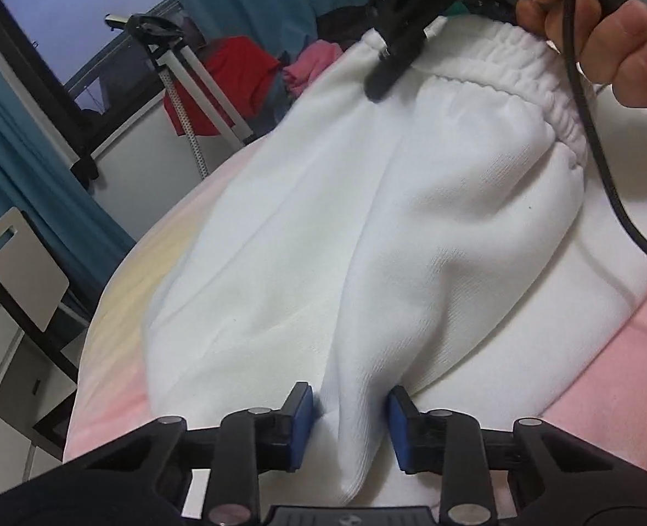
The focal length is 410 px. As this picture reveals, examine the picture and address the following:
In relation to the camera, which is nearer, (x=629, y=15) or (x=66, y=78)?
(x=629, y=15)

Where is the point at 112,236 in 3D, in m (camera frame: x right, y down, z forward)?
(-0.893, -0.119, 1.556)

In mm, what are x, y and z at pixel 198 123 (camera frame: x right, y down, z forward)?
(-406, -452, 1216)

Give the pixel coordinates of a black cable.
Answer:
[626, 222]

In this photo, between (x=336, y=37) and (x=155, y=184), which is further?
(x=155, y=184)

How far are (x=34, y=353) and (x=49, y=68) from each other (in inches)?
49.82

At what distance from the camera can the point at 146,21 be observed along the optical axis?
907 mm

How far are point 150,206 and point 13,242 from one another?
0.71m

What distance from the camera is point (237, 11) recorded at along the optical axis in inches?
53.25

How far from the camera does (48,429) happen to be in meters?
1.09

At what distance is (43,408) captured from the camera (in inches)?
45.52

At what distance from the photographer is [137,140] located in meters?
1.53

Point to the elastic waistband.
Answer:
[512, 69]

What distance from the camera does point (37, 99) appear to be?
4.469 feet

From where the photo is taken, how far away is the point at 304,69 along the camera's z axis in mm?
1273

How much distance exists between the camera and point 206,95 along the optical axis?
1089 mm

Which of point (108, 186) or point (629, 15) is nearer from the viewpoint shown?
point (629, 15)

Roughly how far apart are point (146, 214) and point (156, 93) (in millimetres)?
529

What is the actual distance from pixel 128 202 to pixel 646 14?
182.6cm
